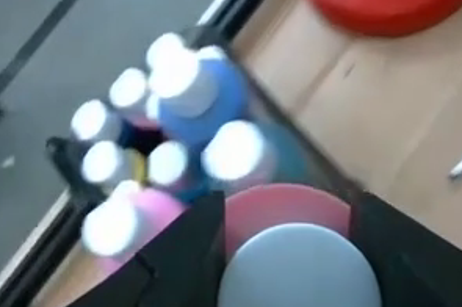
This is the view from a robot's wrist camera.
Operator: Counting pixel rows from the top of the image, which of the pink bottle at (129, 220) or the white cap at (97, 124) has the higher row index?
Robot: The pink bottle.
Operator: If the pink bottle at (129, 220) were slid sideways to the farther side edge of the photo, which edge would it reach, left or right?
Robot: Right.
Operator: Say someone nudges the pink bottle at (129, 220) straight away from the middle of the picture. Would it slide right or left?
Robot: Left.
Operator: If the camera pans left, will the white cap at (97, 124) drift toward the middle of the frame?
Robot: Yes.
